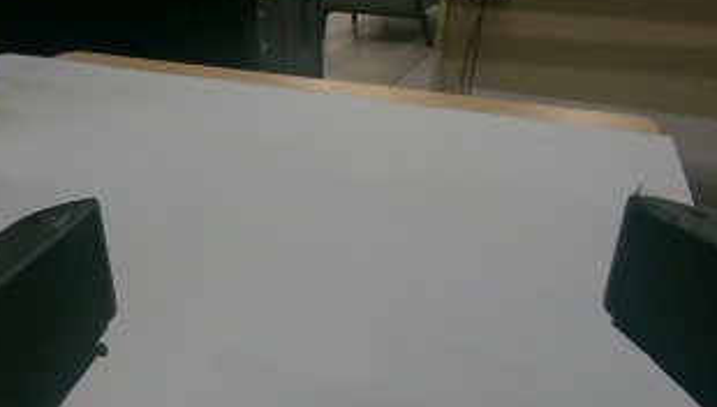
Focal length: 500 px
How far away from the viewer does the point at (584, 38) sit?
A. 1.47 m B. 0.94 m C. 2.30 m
A. 1.47 m
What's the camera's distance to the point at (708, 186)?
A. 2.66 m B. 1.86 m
B. 1.86 m
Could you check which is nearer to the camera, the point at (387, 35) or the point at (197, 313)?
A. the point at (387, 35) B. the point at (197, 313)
B. the point at (197, 313)
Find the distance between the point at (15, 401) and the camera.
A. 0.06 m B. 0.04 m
A. 0.06 m
